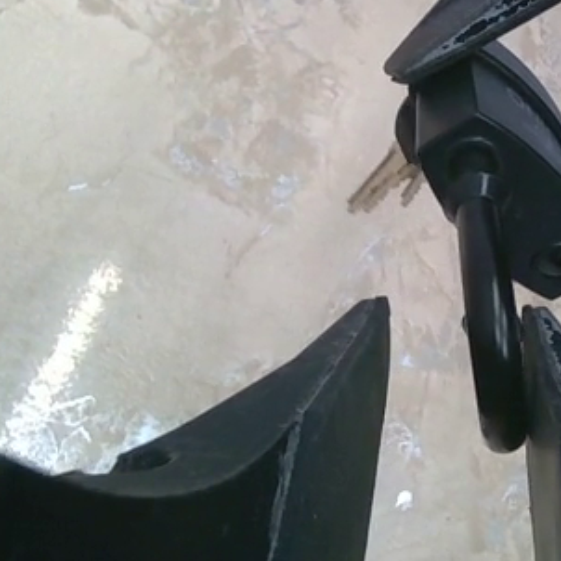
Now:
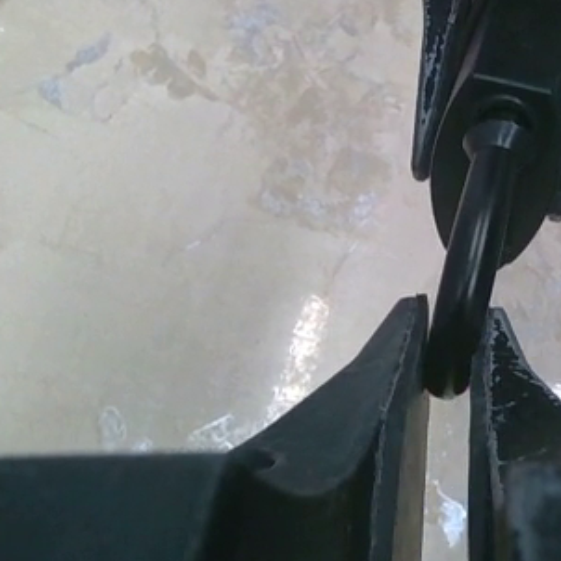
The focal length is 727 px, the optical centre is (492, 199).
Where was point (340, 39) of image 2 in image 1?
[285, 3]
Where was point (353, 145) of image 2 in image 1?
[282, 120]
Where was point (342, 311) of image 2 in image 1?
[243, 299]
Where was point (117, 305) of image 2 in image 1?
out of view
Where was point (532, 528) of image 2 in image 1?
on the gripper
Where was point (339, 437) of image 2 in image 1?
on the gripper
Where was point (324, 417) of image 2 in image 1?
on the gripper
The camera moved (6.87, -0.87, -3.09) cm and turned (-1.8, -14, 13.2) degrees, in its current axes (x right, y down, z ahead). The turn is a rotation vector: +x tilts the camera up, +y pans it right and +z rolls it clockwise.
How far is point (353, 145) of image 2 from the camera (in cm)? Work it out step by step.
In image 1: (282, 120)
Lens distortion: small
Corrected for the turn = (282, 120) rotated by (1.8, 14, -13.2) degrees = (449, 129)
Parallax in x = 449 − 353 = 96 px
Pixels from centre = 449 − 492 = -43 px
Depth = (focal length × move right − pixels from centre × move ahead) / parallax = (727 × 6.87 − (-43) × (-3.09)) / 96 = (4994.49 − 132.87) / 96 = 4861.62 / 96 = 50.6 cm
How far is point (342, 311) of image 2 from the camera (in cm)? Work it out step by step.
In image 1: (243, 299)
Lens distortion: small
Corrected for the turn = (243, 299) rotated by (1.8, 14, -13.2) degrees = (454, 303)
Parallax in x = 454 − 342 = 112 px
Pixels from centre = 454 − 492 = -38 px
Depth = (focal length × move right − pixels from centre × move ahead) / parallax = (727 × 6.87 − (-38) × (-3.09)) / 112 = (4994.49 − 117.42) / 112 = 4877.07 / 112 = 43.5 cm
